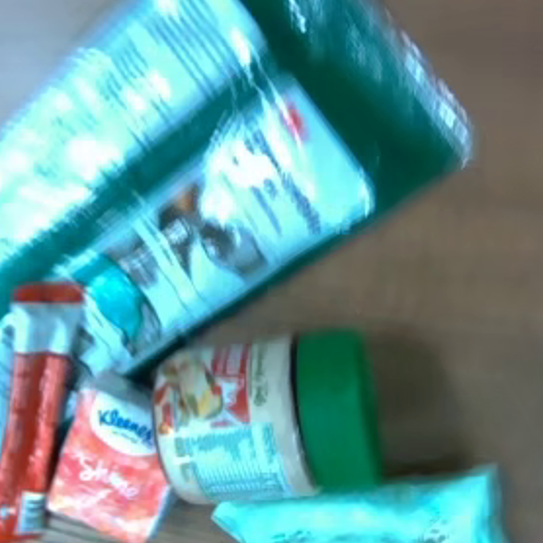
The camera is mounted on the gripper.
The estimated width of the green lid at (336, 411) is 2.9cm.
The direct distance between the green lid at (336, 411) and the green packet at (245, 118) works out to 13.0cm.
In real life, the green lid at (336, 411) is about 6.3cm long.
